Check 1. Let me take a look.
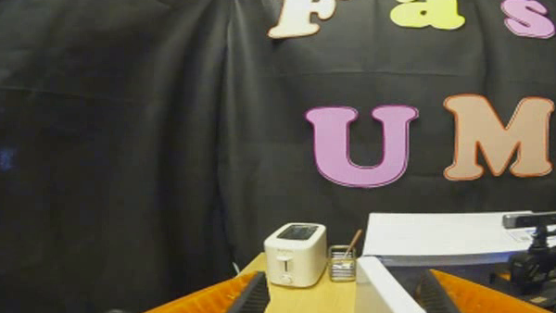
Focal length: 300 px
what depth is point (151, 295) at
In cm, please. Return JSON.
{"estimate_cm": 70.1}
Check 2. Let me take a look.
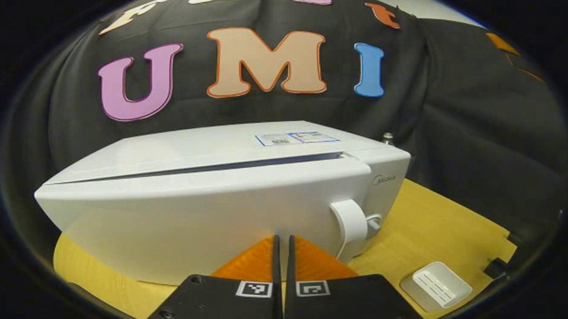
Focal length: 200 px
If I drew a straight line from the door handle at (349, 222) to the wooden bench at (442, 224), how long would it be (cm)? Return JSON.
{"estimate_cm": 44.5}
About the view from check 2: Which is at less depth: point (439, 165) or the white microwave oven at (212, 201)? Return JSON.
{"estimate": "white microwave oven at (212, 201)"}
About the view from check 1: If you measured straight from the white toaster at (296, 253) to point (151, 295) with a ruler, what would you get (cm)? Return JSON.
{"estimate_cm": 45.4}
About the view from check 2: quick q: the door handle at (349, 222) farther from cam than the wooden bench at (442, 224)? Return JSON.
{"estimate": false}
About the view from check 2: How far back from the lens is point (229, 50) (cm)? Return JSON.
{"estimate_cm": 45.1}
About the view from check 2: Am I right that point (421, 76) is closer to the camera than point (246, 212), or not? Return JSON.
{"estimate": false}
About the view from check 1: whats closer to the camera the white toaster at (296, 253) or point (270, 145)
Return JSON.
{"estimate": "white toaster at (296, 253)"}
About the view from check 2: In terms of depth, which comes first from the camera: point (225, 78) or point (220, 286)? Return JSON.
{"estimate": "point (220, 286)"}
